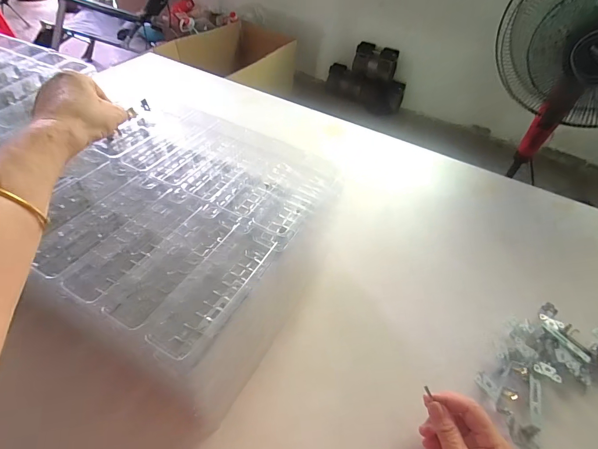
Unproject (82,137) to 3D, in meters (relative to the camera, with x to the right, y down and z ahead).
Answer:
(-0.211, -0.084, 0.339)

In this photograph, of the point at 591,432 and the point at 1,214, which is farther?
the point at 591,432

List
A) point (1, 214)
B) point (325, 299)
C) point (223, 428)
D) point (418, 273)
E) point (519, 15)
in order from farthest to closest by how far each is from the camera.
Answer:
point (519, 15) > point (418, 273) > point (325, 299) > point (223, 428) > point (1, 214)

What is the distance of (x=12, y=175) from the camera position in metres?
0.27

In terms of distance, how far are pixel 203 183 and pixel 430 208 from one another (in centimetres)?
49.8

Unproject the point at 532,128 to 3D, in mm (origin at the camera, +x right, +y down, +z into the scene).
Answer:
(722, -296, 1075)

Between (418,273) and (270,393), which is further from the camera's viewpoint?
(418,273)

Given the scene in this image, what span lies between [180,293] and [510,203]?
74.8 centimetres

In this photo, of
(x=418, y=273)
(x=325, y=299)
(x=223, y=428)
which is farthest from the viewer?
(x=418, y=273)

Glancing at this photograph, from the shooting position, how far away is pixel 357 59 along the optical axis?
256.5 centimetres

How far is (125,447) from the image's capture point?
0.39 meters

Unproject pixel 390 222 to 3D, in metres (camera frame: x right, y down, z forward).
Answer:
(0.183, -0.005, 0.692)

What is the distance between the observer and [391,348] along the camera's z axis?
518 millimetres

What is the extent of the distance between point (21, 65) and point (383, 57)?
7.534ft

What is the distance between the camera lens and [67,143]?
0.32 m

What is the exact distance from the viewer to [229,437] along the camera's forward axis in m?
0.42

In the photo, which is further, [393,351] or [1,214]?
[393,351]

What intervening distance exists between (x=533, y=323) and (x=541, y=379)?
9.5cm

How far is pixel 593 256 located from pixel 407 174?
0.45 meters

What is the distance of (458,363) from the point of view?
0.50 meters

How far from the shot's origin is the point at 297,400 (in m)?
0.46

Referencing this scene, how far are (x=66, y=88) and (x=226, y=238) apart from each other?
0.735 ft

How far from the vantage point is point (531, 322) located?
0.55m
